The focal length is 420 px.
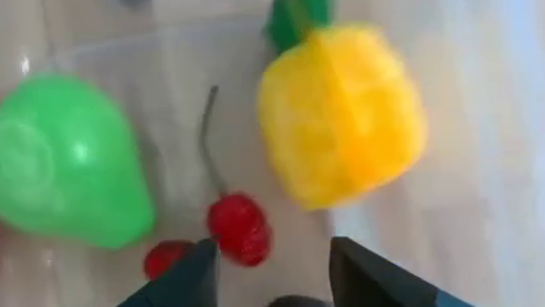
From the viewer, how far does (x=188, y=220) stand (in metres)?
0.160

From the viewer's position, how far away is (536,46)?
7.12 inches

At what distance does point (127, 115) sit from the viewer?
0.162 metres

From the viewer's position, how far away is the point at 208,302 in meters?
0.084

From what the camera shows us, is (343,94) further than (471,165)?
No

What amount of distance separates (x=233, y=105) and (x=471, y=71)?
9.4 centimetres

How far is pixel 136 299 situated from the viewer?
0.227 ft

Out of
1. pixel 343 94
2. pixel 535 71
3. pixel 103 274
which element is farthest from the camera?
pixel 535 71

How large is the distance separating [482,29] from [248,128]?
101 millimetres

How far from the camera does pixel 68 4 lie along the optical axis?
165 millimetres

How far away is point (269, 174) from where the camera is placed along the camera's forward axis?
165 mm

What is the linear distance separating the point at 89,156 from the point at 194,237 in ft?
0.186

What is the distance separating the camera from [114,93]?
16.2cm

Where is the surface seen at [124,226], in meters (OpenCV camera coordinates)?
(-0.049, 0.024, 0.135)

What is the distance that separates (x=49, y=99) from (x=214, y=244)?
6.3 cm

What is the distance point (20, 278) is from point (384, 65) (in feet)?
0.494

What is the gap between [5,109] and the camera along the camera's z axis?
0.112m

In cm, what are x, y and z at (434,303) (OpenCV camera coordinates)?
(2.7, 2.5, 7.1)

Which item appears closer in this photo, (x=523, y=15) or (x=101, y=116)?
(x=101, y=116)

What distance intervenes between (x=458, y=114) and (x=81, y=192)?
14.1 centimetres

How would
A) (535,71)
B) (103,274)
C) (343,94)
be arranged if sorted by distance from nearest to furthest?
(343,94), (103,274), (535,71)

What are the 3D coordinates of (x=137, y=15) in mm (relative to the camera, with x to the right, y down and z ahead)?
(-53, -54, 167)

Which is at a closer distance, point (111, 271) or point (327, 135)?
point (327, 135)
